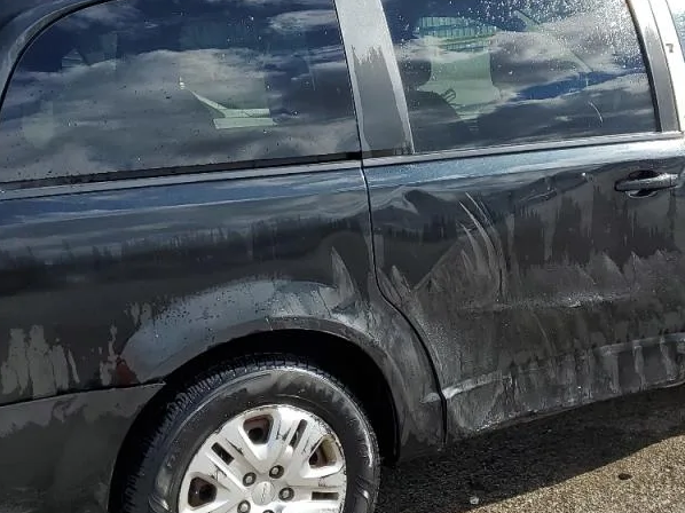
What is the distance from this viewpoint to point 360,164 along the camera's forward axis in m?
3.53

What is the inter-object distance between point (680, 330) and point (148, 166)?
201 centimetres

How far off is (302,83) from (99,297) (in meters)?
0.88

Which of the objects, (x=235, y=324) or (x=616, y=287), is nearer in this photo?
(x=235, y=324)

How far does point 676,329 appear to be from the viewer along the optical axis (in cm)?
416

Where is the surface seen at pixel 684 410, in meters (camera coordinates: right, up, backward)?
(1.44, -0.65, -5.03)

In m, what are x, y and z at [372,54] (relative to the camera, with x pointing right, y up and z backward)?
(0.09, 0.61, -3.61)

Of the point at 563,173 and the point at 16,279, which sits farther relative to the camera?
the point at 563,173

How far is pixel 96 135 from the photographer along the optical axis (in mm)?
3199

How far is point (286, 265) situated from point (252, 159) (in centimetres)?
31

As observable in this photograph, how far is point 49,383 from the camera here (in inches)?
122

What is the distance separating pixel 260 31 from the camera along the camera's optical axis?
347 centimetres

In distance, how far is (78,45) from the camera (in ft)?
10.6

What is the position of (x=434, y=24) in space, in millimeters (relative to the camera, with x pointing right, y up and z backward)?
(291, 731, -3768)

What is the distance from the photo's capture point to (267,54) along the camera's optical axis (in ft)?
11.4

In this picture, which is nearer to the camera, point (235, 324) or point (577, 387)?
point (235, 324)

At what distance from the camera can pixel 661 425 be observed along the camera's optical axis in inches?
192

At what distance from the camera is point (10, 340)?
3035 mm

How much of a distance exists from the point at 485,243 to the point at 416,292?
0.94 ft

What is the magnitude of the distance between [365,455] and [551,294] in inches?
32.3

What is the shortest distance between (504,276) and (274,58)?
3.24ft
